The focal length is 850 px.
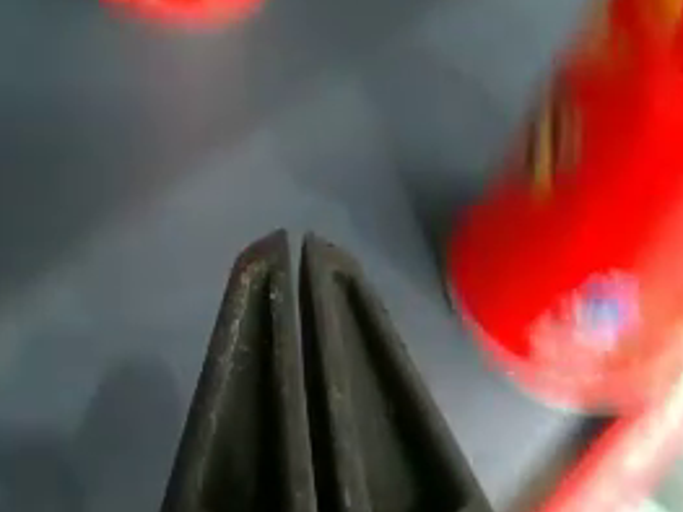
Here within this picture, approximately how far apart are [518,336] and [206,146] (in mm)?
102

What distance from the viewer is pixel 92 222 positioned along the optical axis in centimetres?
22.3

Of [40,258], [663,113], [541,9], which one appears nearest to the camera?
[663,113]

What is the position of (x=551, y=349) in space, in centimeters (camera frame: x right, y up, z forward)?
(4.8, -2.2, 20.3)

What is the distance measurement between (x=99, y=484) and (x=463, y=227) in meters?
0.113

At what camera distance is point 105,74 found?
9.96 inches

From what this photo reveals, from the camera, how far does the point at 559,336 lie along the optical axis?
0.200m

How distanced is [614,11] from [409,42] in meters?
0.124

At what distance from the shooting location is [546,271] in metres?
0.192

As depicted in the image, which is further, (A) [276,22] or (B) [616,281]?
(A) [276,22]

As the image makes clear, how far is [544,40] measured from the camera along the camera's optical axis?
0.296m

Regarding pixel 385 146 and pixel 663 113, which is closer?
pixel 663 113

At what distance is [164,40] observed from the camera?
0.868ft

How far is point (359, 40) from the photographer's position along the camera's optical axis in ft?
0.919

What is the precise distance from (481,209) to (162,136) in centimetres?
9.3

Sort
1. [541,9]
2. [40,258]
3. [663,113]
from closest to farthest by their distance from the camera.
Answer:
[663,113]
[40,258]
[541,9]

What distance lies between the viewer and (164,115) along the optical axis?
24.8 cm

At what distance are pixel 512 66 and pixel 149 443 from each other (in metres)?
0.171

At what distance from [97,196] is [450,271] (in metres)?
0.098

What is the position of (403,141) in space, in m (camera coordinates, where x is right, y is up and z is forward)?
(0.018, 0.034, 0.260)

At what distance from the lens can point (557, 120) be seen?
0.598ft

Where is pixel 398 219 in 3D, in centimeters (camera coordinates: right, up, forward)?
(1.5, 1.0, 24.4)

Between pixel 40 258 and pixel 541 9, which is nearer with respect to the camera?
pixel 40 258
